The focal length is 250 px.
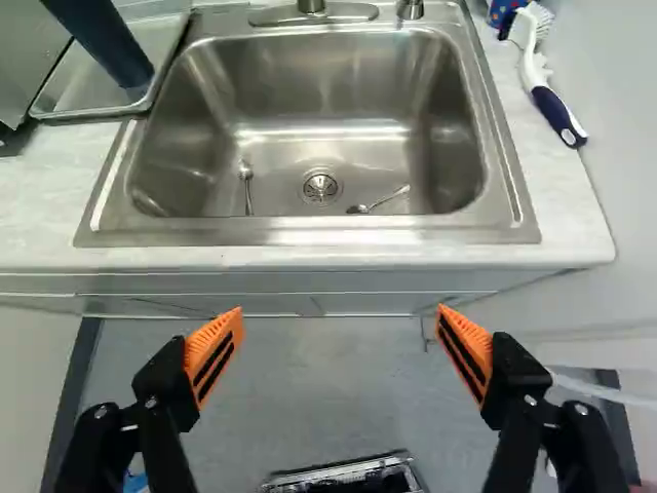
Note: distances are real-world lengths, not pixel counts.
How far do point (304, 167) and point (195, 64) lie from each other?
0.288 metres

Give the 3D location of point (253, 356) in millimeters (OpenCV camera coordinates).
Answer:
(-376, 450, 1091)

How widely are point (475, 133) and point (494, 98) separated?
78 mm

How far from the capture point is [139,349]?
1114 mm

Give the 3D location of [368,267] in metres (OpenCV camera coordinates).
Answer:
(0.039, 0.016, 0.320)

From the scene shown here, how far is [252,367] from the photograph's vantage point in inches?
42.50

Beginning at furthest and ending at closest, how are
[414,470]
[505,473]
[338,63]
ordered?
[414,470] → [338,63] → [505,473]

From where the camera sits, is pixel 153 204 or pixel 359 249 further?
pixel 153 204

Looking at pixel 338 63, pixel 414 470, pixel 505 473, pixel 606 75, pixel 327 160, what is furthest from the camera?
pixel 414 470

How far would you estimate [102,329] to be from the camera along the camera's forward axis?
1.147 meters

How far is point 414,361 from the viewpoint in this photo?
106.5 cm

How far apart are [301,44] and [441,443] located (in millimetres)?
1347

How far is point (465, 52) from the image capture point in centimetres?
43.4

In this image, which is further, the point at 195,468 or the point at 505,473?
the point at 195,468

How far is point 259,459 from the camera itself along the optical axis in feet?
3.179

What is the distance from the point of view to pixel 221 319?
156 millimetres

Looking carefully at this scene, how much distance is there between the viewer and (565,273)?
0.371 meters

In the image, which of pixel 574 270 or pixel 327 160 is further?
pixel 327 160

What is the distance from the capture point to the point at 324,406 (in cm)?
102.2

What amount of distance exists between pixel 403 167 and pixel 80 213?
60.8 centimetres

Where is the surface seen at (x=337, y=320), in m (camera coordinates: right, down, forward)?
(-0.003, 0.300, 1.129)

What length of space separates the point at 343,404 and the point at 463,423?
0.489 m

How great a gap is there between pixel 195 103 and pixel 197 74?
0.193 feet
